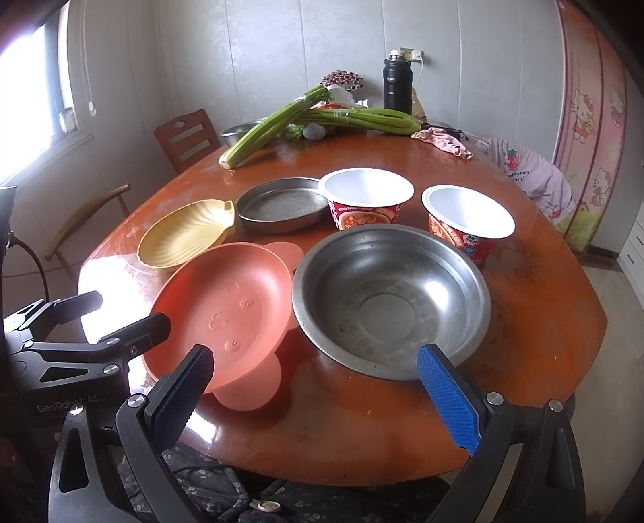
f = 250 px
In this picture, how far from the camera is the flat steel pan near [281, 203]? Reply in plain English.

The distance from the camera to the flat steel pan near [281, 203] is 35.6 cm.

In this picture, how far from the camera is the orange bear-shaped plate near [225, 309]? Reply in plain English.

The distance from the camera to the orange bear-shaped plate near [225, 309] is 21.4 cm.

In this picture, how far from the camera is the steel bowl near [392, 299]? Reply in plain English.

The distance from the camera to the steel bowl near [392, 299] is 20.8 cm.

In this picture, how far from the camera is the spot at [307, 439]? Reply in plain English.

The distance from the camera to the spot at [307, 439] is 13.7 cm.

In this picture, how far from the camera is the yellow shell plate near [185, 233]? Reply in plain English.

The distance from the camera to the yellow shell plate near [185, 233] is 31.8 cm.

